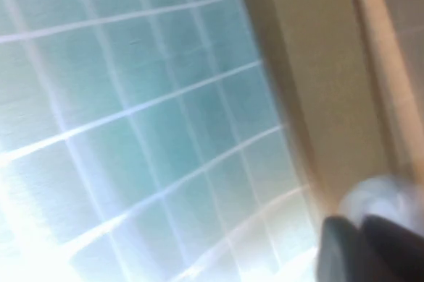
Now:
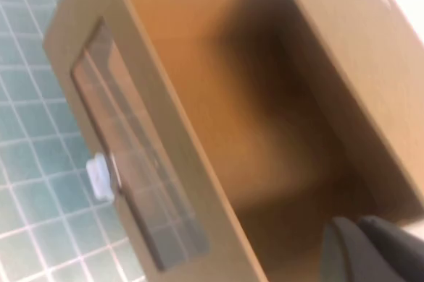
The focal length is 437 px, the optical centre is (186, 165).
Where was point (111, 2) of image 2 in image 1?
out of view
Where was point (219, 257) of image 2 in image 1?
out of view
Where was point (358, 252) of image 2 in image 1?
on the gripper
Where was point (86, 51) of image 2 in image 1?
out of view
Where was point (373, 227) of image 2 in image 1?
on the gripper
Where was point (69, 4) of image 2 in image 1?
out of view
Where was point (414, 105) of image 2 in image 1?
out of view
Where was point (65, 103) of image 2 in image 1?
out of view
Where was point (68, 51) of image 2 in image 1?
out of view
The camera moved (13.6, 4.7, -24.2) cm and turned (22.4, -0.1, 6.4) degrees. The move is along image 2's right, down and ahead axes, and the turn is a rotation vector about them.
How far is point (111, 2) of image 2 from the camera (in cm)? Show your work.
Same point in image 1: out of view, so can't triangulate
Depth by eye ≈ 30.4 cm
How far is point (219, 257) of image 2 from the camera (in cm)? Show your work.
Same point in image 1: out of view, so can't triangulate
Depth by eye ≈ 28.5 cm
